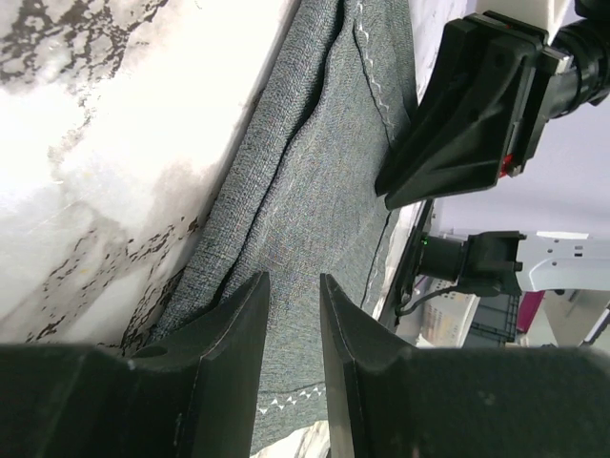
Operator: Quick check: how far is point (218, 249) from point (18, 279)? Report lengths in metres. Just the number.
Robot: 0.053
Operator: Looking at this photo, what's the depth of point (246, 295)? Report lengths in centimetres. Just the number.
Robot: 11.4
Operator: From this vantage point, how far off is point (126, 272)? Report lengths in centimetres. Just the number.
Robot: 9.3
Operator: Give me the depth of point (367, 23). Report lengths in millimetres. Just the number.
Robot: 177
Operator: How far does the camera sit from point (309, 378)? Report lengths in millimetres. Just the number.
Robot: 231
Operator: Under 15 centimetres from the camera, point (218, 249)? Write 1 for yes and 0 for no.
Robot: 1
